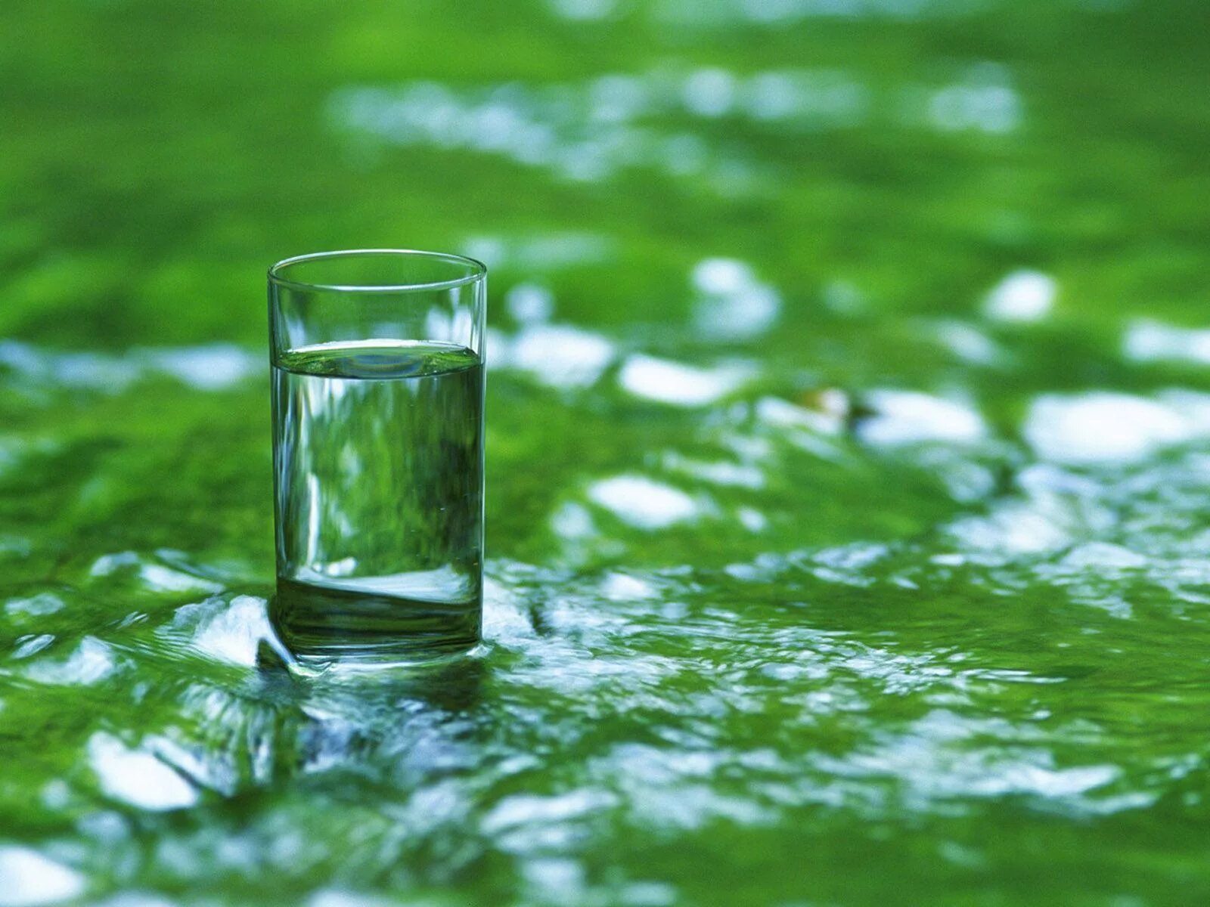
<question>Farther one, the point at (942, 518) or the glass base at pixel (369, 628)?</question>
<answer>the point at (942, 518)</answer>
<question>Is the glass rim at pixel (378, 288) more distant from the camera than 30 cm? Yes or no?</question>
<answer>yes</answer>
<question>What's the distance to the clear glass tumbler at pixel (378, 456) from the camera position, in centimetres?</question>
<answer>about 64.1 cm</answer>
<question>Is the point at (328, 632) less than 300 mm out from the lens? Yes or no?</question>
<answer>no</answer>
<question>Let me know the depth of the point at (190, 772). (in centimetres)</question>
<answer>about 60.3 cm</answer>
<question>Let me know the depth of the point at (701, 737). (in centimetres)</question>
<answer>about 61.9 cm</answer>
